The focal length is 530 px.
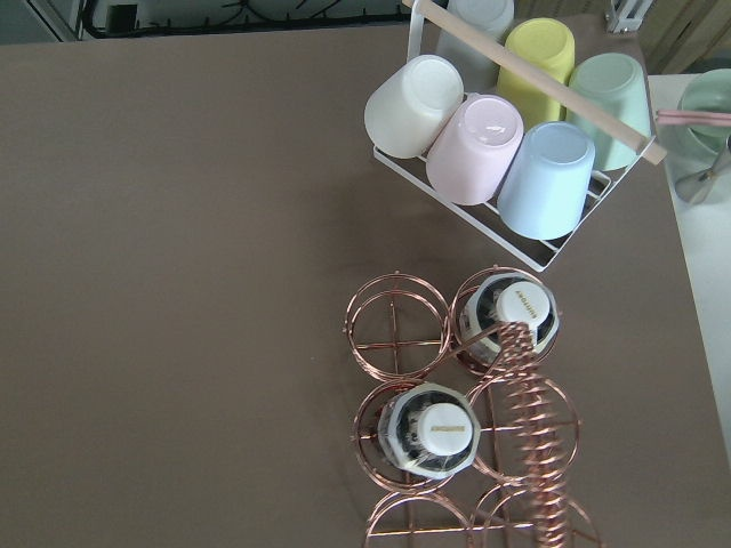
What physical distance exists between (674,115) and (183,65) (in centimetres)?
59.4

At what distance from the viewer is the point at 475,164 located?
1.449 feet

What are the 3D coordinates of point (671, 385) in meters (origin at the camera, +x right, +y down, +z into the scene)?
(0.299, 0.106, 0.521)

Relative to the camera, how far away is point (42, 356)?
1.810 ft

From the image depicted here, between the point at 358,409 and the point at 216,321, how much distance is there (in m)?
0.174

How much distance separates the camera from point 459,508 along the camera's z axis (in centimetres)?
49.8

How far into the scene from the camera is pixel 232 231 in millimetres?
584

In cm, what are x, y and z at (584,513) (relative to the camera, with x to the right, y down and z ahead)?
(20.2, 21.9, 49.1)

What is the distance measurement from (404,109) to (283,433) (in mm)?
325

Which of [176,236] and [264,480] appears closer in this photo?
[264,480]

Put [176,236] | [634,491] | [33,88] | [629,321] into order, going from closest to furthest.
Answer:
[634,491]
[629,321]
[176,236]
[33,88]

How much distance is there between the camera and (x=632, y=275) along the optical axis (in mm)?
553

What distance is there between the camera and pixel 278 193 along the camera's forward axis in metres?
0.595

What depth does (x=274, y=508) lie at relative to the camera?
0.503 m

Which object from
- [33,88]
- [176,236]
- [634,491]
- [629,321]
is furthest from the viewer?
[33,88]

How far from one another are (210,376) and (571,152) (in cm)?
39.6

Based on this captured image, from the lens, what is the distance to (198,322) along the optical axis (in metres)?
0.557

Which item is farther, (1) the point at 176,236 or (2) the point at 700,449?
(1) the point at 176,236

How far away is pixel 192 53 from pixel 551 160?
465 millimetres

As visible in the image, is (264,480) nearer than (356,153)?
Yes

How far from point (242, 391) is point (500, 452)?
260mm

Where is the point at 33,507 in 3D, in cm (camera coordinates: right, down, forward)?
(-32.2, 22.3, 51.1)

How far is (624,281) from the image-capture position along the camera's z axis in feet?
1.809
